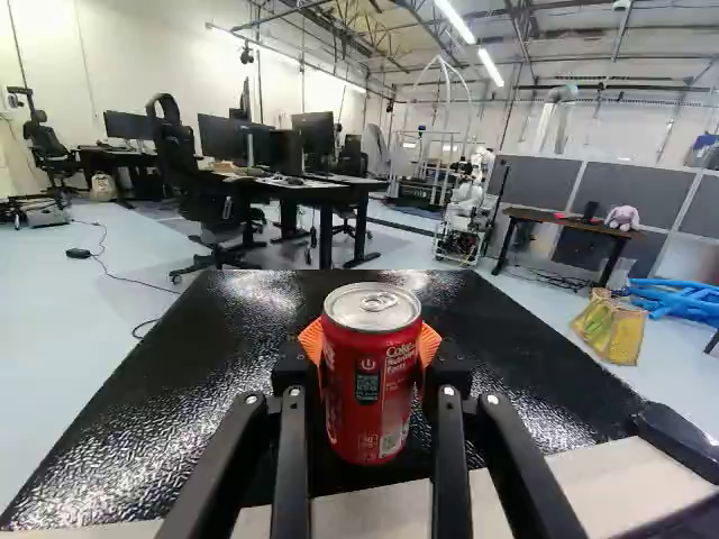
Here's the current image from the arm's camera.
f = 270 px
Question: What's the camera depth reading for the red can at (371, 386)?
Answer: 0.5 ft

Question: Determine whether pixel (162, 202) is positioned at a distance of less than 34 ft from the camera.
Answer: yep

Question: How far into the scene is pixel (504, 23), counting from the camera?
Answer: 17.4 ft

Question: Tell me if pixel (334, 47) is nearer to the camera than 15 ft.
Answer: nope

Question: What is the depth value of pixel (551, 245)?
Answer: 9.7 ft

